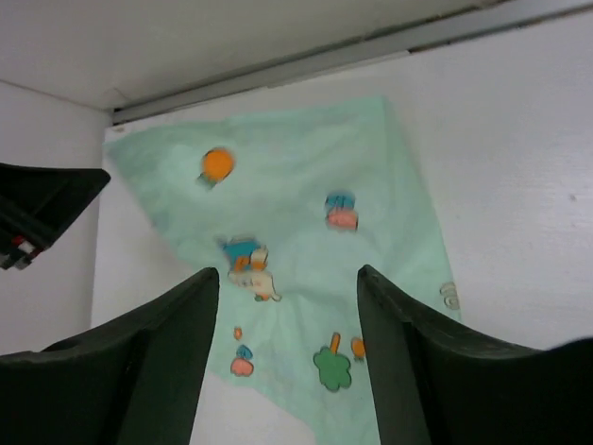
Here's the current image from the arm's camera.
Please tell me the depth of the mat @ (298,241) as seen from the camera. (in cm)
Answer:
43.3 cm.
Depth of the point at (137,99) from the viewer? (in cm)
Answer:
65.8 cm.
